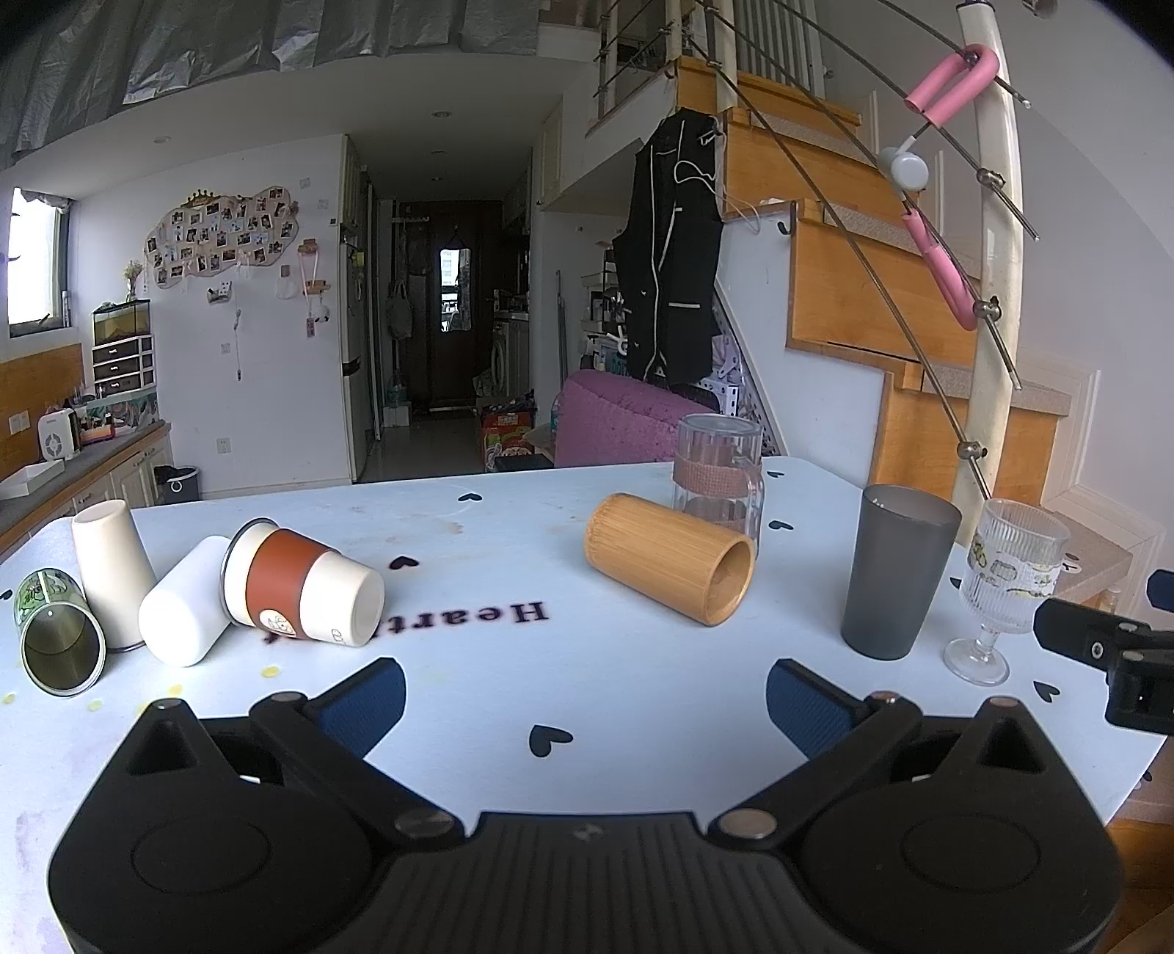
To place the grey tumbler at the wooden cup located at (674,558), the robot would have to move it horizontally to the left in the image.
Taking the white cup located at (181,614) as reference, the wooden cup located at (674,558) appears on the right side in the photo.
